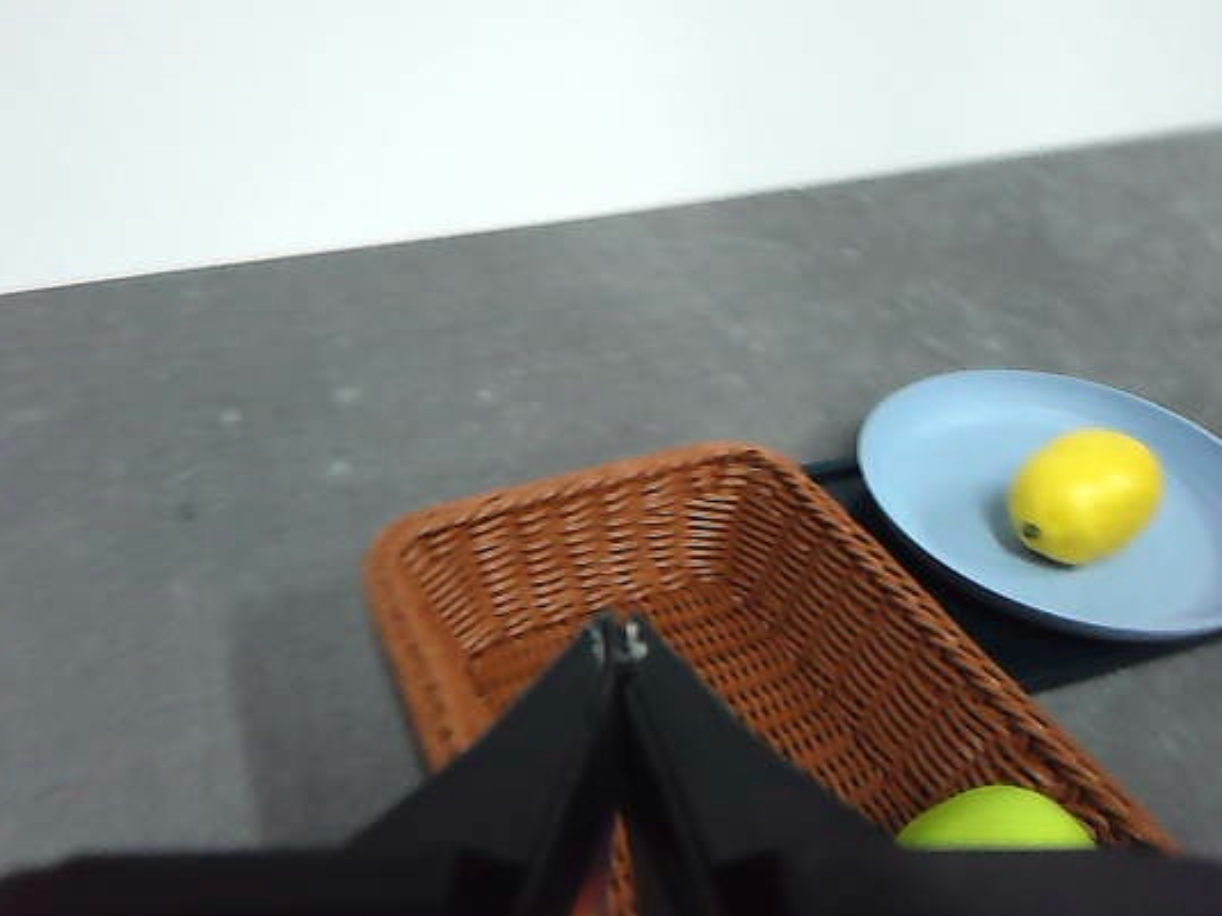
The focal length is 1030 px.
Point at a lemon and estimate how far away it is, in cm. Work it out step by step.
Pixel: (1086, 494)
Opposite edges: (1028, 544), (1143, 443)
Apparent size = √((1143 − 1028)² + (544 − 443)²) = 153 px
Physical size ≈ 7.1 cm
Distance = focal length × physical size ÷ apparent size = 1030 × 7.1 ÷ 153 = 47.8 cm
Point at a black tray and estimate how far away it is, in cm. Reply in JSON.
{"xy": [1044, 656], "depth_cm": 45.4}
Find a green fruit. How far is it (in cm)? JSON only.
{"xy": [994, 816], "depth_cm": 30.1}
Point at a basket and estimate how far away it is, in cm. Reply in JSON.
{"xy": [761, 581], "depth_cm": 46.0}
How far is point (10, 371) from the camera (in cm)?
62.3
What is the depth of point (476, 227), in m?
0.81
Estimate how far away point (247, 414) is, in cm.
59.7
